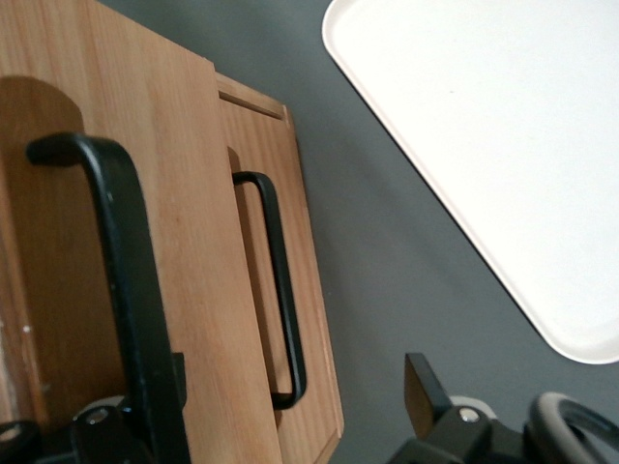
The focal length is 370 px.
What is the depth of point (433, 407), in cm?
10.3
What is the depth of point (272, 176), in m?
0.32
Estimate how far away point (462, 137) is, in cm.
31.7
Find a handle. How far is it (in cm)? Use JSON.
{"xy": [127, 280], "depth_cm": 10.9}
